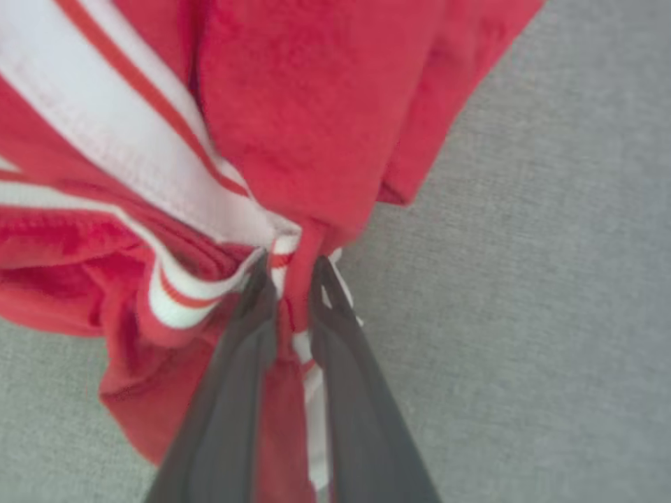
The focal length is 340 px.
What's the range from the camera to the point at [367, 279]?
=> 11.9 centimetres, roughly.
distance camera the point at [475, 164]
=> Maybe 11.9 centimetres.
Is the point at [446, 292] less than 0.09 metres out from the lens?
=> Nope.
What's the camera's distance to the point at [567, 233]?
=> About 12.2 centimetres.
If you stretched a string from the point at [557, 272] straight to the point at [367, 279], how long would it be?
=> Estimated: 6.6 centimetres.
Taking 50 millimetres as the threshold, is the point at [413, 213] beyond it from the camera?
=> Yep.
